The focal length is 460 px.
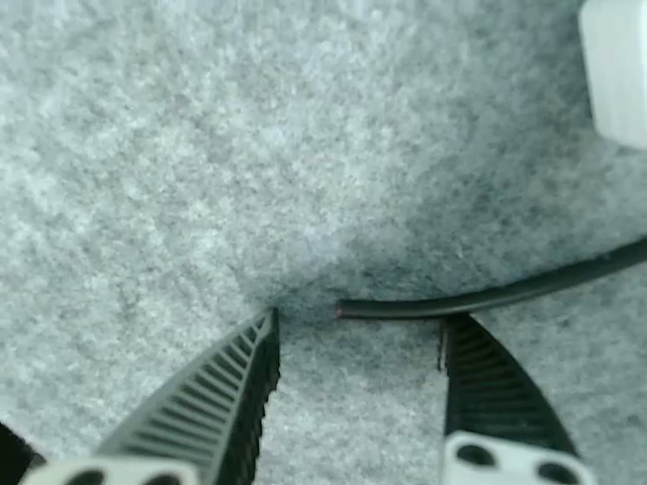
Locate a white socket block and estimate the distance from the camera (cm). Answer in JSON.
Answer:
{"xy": [617, 71], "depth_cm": 10.2}

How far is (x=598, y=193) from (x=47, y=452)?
22.7 cm

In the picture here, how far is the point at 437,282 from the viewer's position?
15.6 centimetres

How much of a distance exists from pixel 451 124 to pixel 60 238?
0.418ft

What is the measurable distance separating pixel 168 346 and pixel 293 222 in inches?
2.64

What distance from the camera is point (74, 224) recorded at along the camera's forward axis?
0.480 ft

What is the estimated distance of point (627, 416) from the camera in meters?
0.19

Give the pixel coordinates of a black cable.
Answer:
(485, 297)

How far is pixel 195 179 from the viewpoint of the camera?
0.14 meters

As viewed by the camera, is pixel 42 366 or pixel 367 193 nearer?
pixel 367 193

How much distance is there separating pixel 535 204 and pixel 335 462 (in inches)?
5.20

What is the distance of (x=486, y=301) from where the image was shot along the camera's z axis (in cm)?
14.6

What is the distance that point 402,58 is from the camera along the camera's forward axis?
12.4 centimetres

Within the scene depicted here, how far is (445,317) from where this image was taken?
152 millimetres

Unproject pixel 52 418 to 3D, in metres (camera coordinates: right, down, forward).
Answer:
(-0.106, 0.069, 0.179)

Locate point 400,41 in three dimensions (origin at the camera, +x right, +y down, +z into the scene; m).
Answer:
(0.021, -0.054, 0.123)

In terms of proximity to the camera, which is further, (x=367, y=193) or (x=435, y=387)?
(x=435, y=387)

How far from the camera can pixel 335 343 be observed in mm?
167

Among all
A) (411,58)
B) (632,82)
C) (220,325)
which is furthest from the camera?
(220,325)
